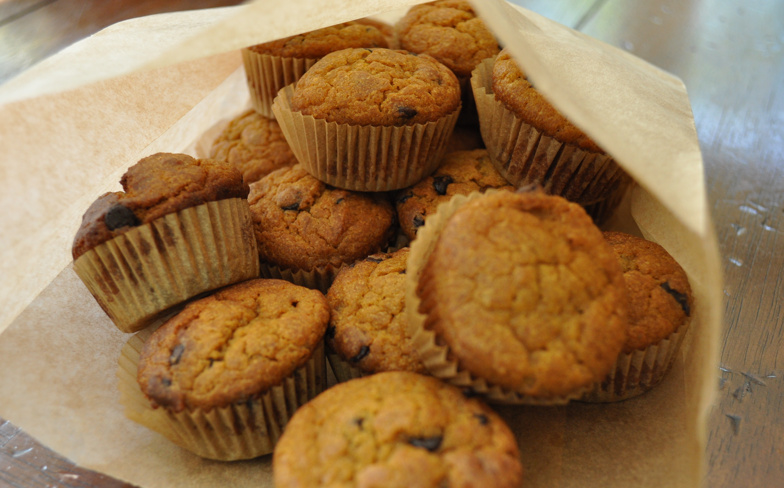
**From this vantage point, how far off is the muffin at (516,297)?**
approximately 0.193 m

**is the muffin in paper cup at (440,345) over 0.032 m wide**
yes

**Depth to the muffin in paper cup at (440,345), please.**
approximately 0.202 m

**The muffin at (516,297) width?**
approximately 0.066 m

**Please report the distance between the lens and the pumpkin muffin at (447,186).**
approximately 0.289 m

